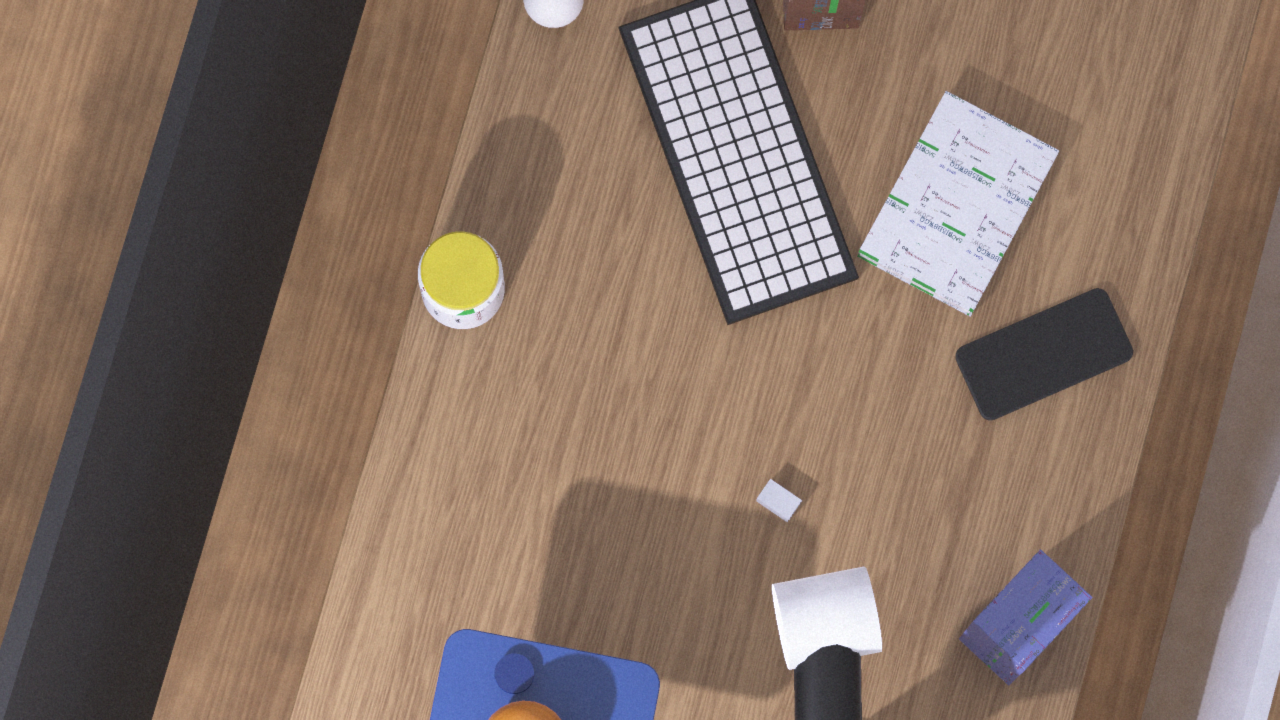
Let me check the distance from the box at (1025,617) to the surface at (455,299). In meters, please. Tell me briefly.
Around 0.59 meters.

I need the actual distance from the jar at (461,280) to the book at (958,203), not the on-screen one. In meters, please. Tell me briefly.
About 0.47 meters apart.

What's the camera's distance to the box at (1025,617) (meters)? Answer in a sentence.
It's about 3.80 meters away.

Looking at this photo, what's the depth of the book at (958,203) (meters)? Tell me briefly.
Approximately 4.00 meters.

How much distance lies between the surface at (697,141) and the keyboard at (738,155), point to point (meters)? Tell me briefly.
~0.04 meters

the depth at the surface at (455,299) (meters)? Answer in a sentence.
It's about 3.91 meters away.

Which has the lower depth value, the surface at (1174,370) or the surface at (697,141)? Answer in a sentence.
That would be the surface at (697,141).

